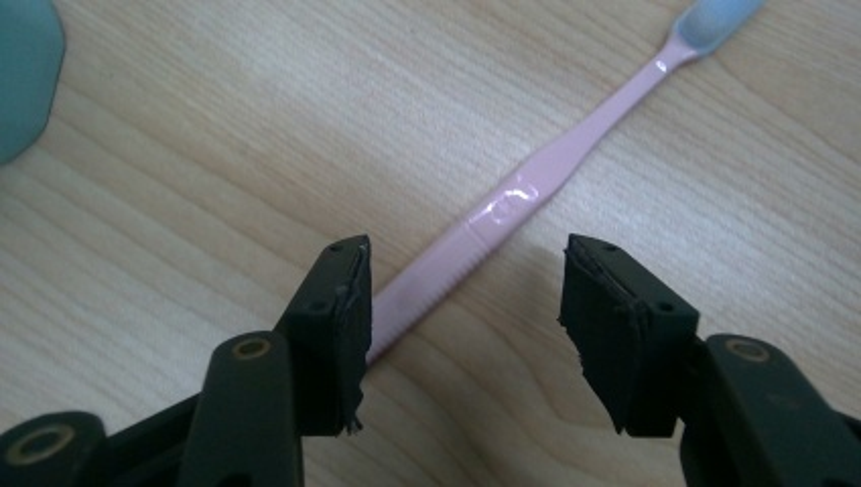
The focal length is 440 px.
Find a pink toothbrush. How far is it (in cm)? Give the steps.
Position in the image: (709, 21)
Opposite edges: (539, 151), (566, 181)
Size in the image = sqrt((566 - 539)^2 + (181 - 151)^2) = 40 px
True size ≈ 1.1 cm
Depth = focal length * true size / size in the image = 440 * 1.1 / 40 = 12.1 cm
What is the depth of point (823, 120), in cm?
11.7
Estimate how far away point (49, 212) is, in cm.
13.8
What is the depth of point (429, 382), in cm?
12.6
